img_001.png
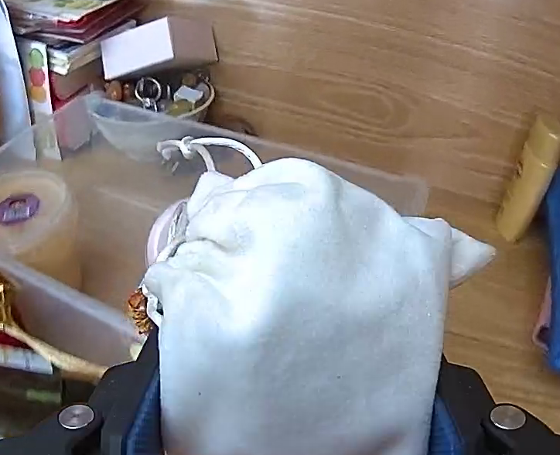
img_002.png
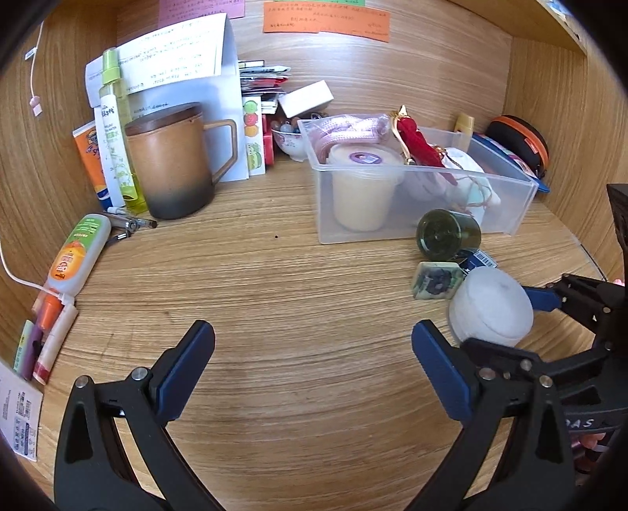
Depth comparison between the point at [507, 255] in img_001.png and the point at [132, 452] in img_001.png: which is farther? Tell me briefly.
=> The more distant is the point at [507, 255] in img_001.png.
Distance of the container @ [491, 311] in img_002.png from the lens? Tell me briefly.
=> 12 centimetres from the camera.
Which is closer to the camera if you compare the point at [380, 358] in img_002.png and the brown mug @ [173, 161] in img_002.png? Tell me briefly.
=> The point at [380, 358] in img_002.png sits closer.
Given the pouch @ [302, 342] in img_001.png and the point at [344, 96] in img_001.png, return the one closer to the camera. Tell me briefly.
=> The closer one is the pouch @ [302, 342] in img_001.png.
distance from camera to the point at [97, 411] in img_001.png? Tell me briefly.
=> Roughly 8 centimetres.
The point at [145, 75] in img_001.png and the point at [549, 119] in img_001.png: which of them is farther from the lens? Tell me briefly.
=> The point at [145, 75] in img_001.png sits farther back.
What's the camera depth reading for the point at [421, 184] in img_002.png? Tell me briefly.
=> 17 centimetres.
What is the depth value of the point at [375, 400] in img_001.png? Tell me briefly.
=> 8 centimetres or so.
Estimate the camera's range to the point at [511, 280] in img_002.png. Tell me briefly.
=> The camera is 14 centimetres from the point at [511, 280] in img_002.png.
